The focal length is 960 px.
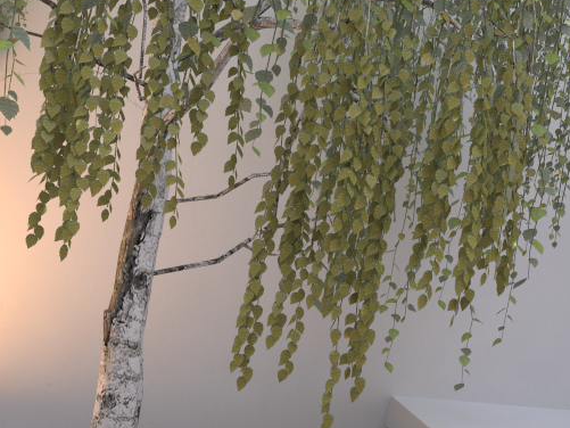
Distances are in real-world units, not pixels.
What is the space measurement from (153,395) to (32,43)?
3.48 feet

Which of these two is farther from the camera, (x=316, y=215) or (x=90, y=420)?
(x=90, y=420)

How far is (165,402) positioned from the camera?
3034 millimetres

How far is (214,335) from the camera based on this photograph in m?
3.05

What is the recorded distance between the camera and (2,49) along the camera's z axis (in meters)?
1.36

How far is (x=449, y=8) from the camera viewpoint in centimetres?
219

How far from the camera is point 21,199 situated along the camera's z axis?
2.96 m

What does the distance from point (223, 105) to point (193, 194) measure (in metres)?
0.28

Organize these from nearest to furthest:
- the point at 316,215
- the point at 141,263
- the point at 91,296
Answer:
1. the point at 316,215
2. the point at 141,263
3. the point at 91,296

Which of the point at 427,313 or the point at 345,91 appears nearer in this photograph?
the point at 345,91

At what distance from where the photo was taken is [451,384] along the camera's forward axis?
316cm

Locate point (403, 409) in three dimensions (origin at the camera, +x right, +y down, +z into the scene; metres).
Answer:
(0.37, 0.61, 2.98)

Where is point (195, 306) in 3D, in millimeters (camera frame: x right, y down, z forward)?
(-259, 284, 3038)

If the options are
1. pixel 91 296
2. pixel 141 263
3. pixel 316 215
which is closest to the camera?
pixel 316 215

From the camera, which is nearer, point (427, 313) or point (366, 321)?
point (366, 321)

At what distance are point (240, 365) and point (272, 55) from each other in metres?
1.55

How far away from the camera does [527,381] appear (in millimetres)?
3203

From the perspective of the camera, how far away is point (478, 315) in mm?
3170

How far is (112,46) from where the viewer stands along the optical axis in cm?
157

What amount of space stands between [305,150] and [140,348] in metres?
1.10

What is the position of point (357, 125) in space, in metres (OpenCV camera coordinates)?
(0.10, -0.13, 1.44)

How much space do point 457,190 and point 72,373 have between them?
1.29 meters

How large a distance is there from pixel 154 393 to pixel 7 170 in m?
0.76
